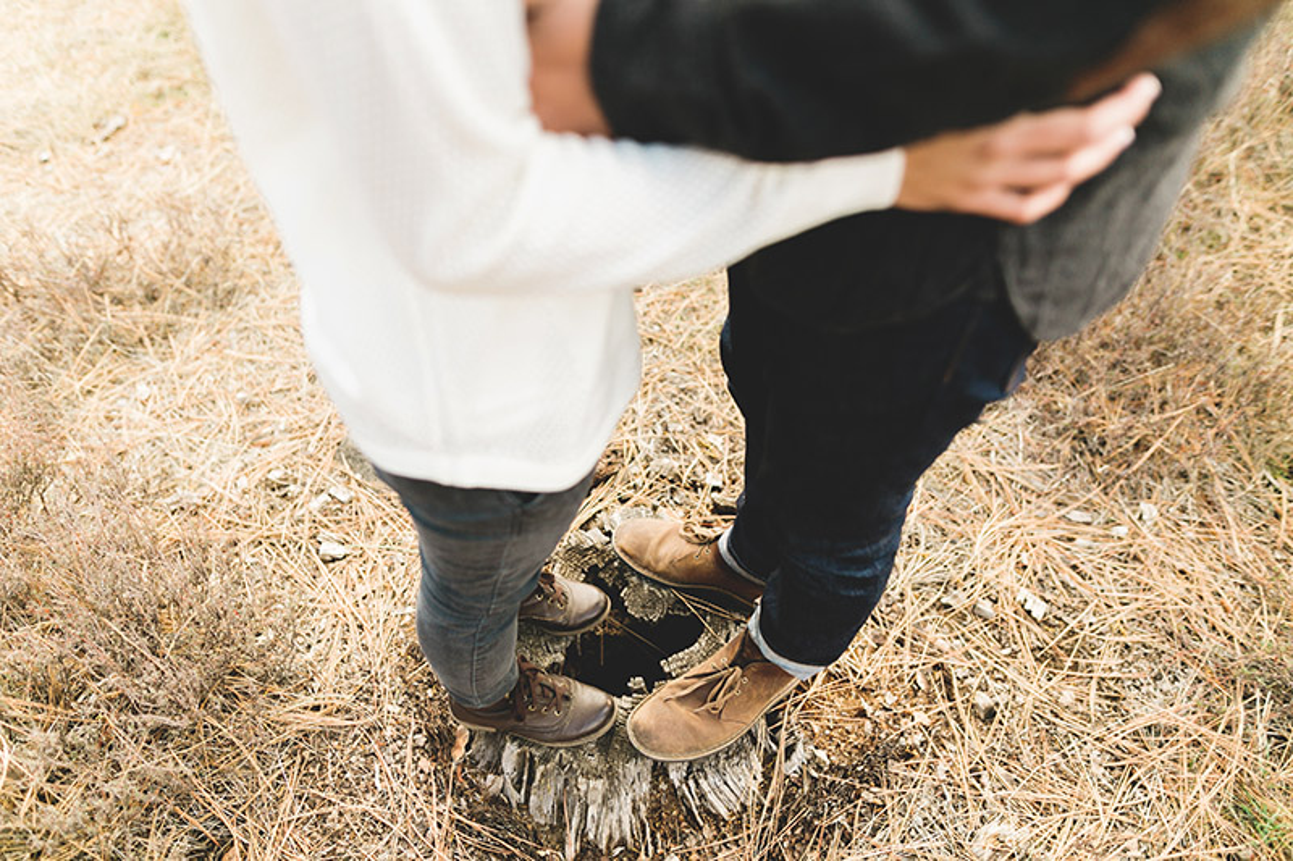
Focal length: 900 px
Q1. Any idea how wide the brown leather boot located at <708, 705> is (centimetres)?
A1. 12.1 cm

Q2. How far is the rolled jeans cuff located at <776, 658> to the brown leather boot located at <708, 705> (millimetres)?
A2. 147 mm

